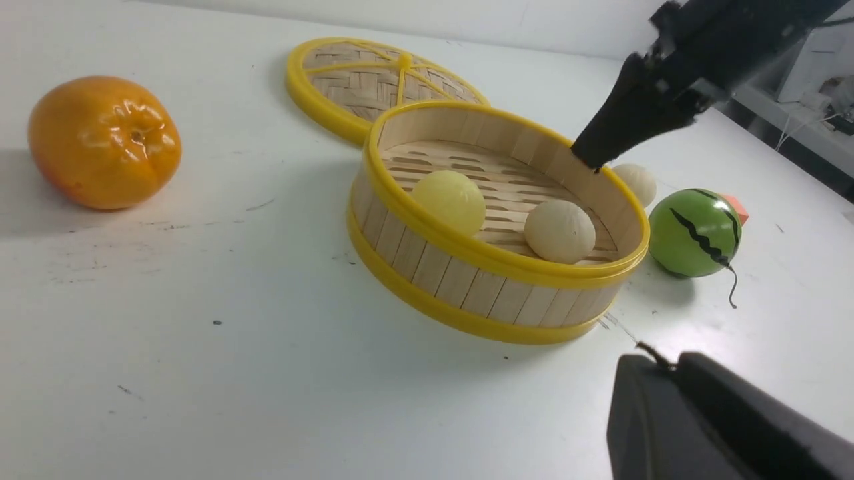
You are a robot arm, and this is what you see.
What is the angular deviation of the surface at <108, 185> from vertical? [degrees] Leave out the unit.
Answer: 6
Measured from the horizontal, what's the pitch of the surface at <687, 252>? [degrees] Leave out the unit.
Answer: 83
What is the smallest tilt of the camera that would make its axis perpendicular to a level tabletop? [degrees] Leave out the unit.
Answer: 56
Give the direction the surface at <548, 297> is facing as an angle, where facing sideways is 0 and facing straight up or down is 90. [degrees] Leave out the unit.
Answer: 1
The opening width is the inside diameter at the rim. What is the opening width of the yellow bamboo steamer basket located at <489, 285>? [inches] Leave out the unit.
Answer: 8.1
